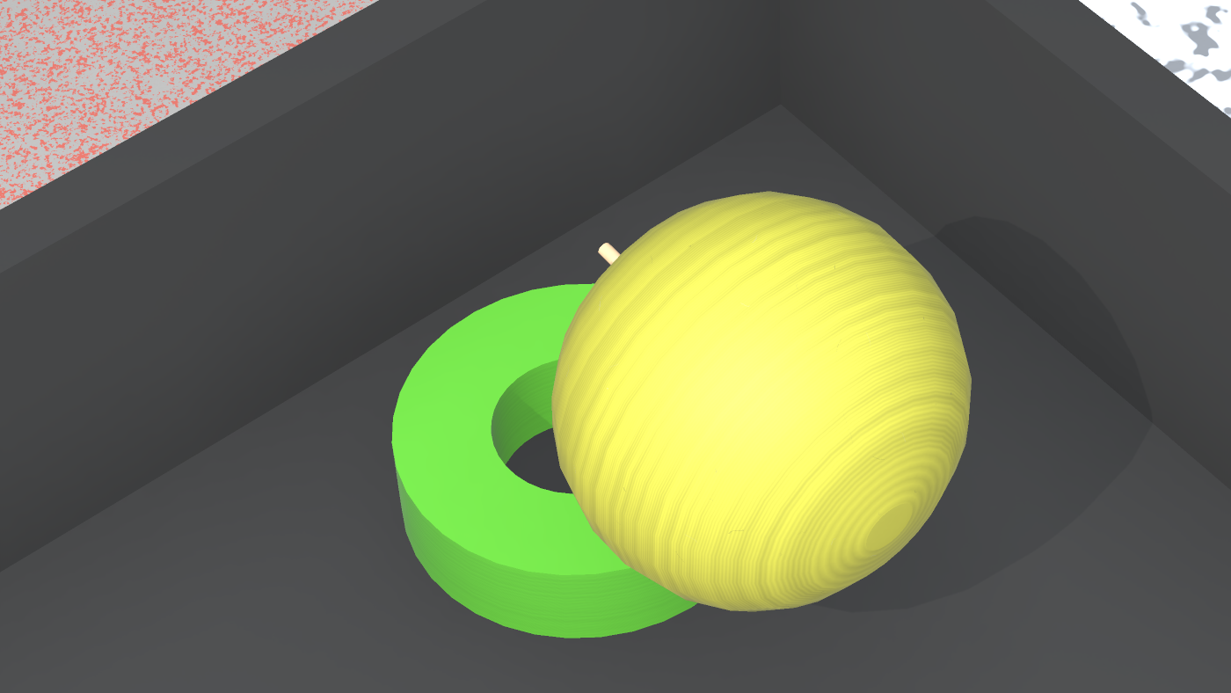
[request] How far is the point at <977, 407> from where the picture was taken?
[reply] 0.642 m
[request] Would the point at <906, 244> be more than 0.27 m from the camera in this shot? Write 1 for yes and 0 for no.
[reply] 1
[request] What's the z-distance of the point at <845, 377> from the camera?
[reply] 0.543 m
